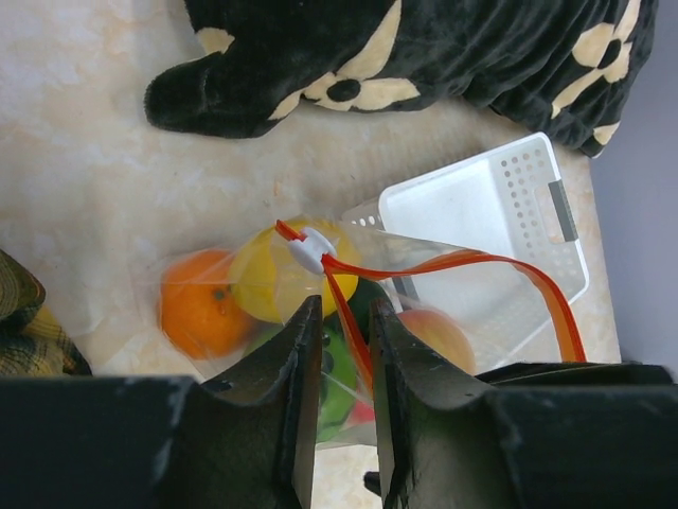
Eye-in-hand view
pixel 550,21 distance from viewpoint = 0.397 meters
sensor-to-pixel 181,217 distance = 0.345 meters
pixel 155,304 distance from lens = 0.327 meters
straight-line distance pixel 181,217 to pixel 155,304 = 0.074 meters
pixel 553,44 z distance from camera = 0.422 meters
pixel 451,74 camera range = 0.411 meters
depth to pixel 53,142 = 0.300 meters
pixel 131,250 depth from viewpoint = 0.321 meters
